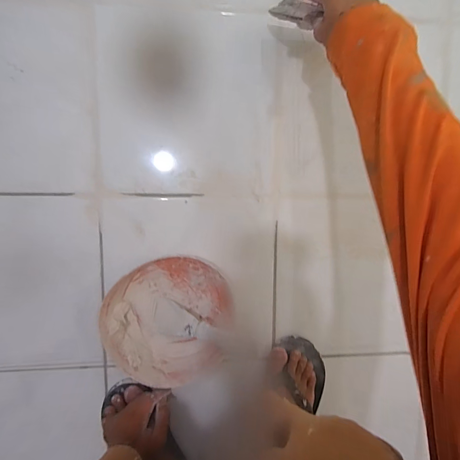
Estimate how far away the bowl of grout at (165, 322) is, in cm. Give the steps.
Opposite edges: (98, 319), (233, 319)
True size ~ 22.3 cm
Size in the image = 233 - 98 = 135 px
Focal length ~ 290 px
Distance from the camera = focal length * true size / size in the image = 290 * 22.3 / 135 = 47.9 cm
